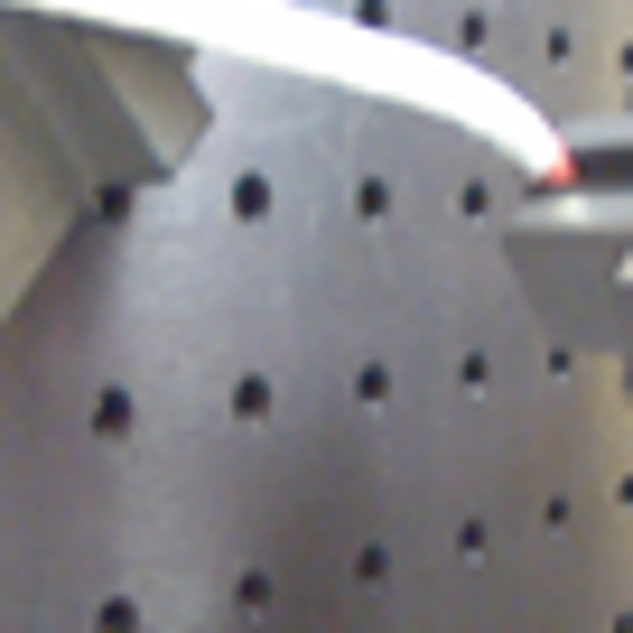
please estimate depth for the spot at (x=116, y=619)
about 6.3 inches
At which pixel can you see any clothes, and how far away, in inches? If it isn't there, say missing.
missing
